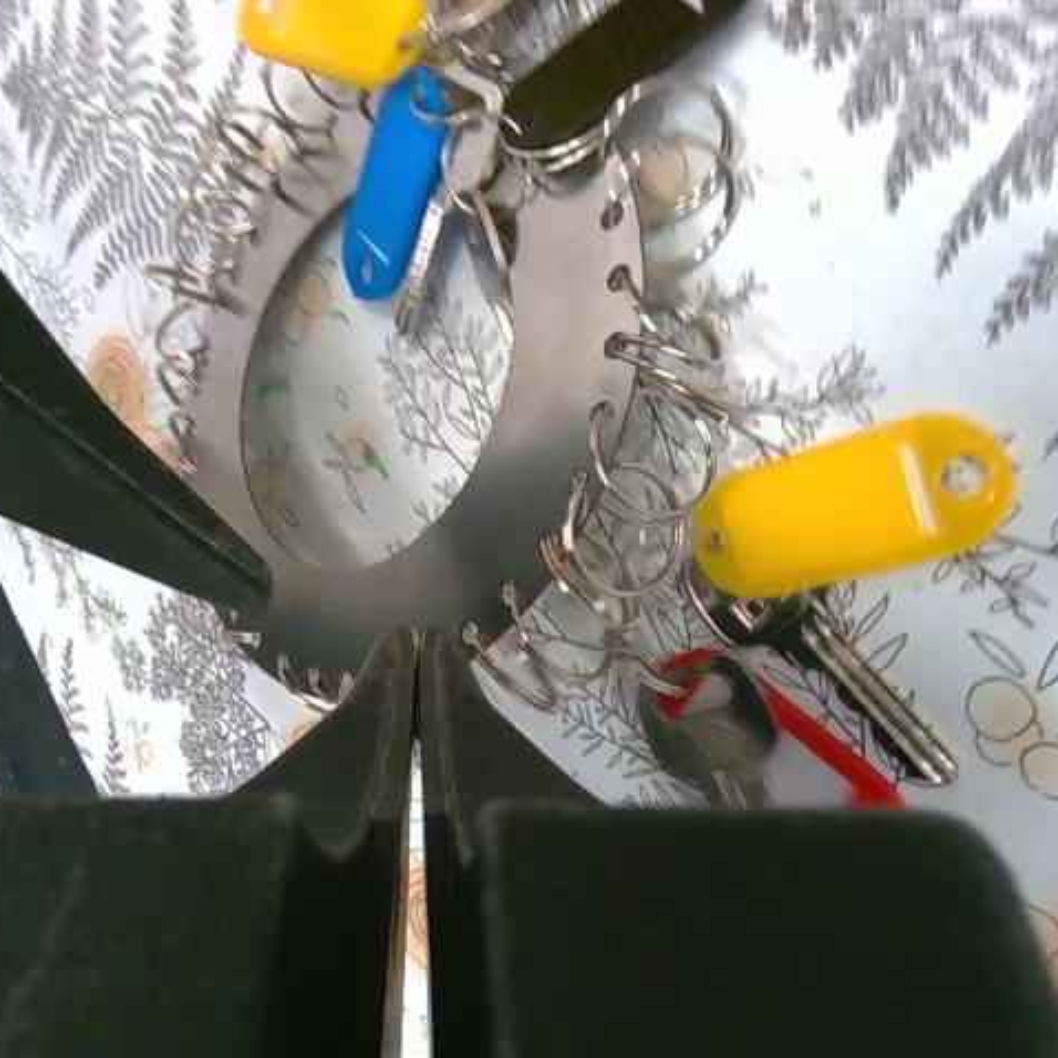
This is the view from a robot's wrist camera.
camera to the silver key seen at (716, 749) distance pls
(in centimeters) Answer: ~15.7 centimeters.
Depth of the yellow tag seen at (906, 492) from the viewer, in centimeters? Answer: ~13.1 centimeters.
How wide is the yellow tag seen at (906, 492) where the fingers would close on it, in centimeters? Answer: ~2.2 centimeters.
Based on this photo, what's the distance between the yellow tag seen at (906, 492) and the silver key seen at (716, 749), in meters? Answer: ~0.056 meters.
